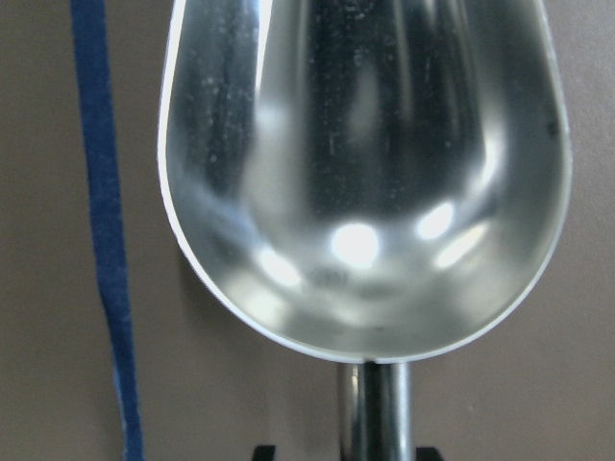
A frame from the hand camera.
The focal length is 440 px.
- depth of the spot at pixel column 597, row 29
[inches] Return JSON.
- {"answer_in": 5.8}
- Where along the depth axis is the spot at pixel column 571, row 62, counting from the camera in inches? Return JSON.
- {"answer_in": 5.8}
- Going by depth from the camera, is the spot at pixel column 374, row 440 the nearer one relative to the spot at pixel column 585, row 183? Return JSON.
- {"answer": true}
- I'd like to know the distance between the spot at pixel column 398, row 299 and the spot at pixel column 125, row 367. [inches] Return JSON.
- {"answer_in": 3.7}
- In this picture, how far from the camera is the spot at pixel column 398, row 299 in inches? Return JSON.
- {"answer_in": 5.1}
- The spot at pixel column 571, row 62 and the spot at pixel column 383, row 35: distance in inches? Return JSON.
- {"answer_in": 2.6}
